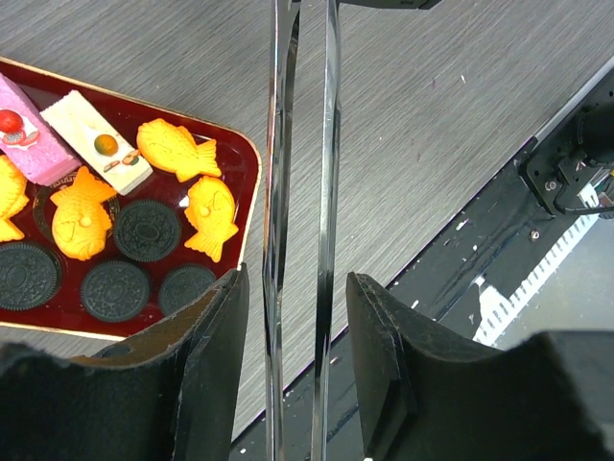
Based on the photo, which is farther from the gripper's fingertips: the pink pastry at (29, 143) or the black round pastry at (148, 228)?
pink pastry

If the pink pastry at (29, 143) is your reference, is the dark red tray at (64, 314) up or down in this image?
down

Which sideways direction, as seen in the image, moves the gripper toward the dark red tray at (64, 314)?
left

